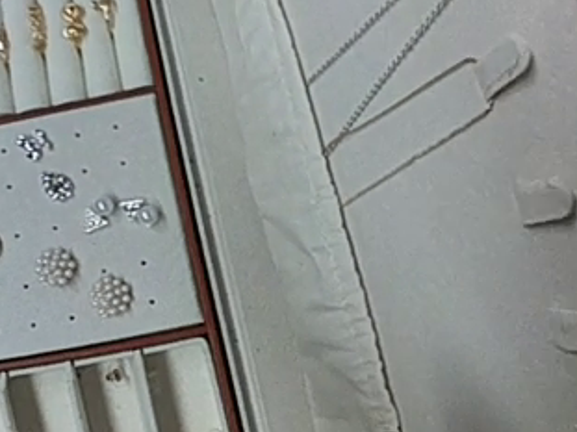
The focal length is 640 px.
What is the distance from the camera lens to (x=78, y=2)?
0.773 ft

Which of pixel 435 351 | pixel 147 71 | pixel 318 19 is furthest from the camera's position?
pixel 147 71

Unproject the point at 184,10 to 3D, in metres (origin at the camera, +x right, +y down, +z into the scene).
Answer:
(-0.041, -0.082, 0.242)

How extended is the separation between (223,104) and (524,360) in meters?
0.148

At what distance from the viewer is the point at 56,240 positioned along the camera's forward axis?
0.217 metres

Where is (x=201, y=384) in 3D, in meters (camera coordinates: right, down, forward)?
(-0.030, 0.061, 0.221)

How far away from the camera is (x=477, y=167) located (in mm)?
139

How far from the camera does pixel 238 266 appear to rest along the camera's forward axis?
22.7cm

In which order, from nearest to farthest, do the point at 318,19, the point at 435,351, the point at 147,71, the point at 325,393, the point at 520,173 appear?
the point at 520,173 → the point at 435,351 → the point at 318,19 → the point at 325,393 → the point at 147,71

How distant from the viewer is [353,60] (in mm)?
174

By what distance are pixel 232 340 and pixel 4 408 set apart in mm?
87

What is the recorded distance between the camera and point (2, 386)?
20.6 cm

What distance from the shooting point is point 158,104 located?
231 mm

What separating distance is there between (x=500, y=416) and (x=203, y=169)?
139 millimetres

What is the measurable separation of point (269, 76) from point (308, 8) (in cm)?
2.8

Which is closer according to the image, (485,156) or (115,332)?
(485,156)

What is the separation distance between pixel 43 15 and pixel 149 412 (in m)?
0.159

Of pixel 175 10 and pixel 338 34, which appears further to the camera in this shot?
pixel 175 10

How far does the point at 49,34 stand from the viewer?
0.231 metres

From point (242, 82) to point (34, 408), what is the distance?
0.144 metres

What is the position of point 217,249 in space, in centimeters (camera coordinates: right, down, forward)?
(-2.5, 1.2, 22.8)

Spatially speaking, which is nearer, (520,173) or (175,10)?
(520,173)

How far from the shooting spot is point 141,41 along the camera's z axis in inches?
9.34
